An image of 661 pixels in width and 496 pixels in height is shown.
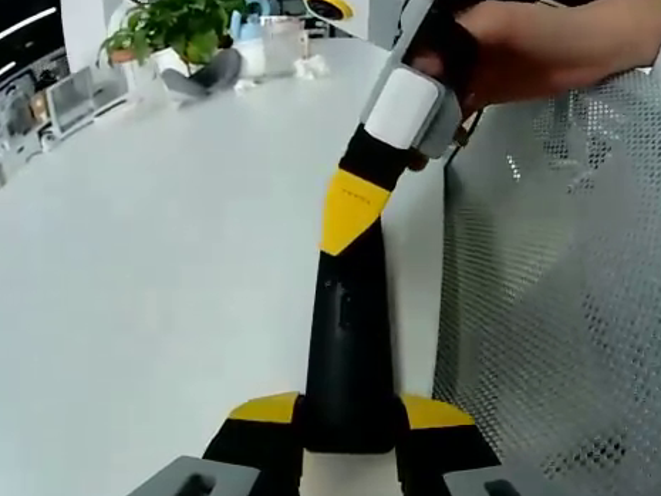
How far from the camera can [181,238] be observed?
21.2 centimetres

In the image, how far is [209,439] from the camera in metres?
0.111

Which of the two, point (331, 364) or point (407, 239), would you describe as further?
point (407, 239)

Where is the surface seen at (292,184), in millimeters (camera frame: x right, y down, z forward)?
(-33, -54, 251)

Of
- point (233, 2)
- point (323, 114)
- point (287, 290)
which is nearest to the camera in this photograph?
point (287, 290)

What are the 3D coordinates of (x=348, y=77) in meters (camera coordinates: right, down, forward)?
(0.031, -0.337, 0.526)

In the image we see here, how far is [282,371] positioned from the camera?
0.136 meters

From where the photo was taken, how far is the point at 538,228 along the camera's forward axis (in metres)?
0.146

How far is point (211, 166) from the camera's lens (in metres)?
0.289

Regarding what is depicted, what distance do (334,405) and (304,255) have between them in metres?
0.107

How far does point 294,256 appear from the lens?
19.1 centimetres

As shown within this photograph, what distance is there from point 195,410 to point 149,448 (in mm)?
36

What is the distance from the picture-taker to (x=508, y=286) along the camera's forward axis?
15.4 cm

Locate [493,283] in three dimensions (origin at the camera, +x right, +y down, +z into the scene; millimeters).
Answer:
(100, 22, 164)

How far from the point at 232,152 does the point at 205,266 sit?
0.550 feet

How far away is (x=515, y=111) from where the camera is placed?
180 millimetres

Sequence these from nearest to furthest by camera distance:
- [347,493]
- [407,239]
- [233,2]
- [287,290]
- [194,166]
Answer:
[347,493] < [287,290] < [407,239] < [194,166] < [233,2]

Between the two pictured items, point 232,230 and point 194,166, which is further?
point 194,166

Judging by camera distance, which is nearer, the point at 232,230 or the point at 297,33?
the point at 232,230

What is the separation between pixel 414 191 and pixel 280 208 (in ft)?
0.352

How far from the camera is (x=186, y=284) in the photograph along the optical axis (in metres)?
0.178

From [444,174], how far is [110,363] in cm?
30.8

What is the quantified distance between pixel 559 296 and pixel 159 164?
1.308 feet
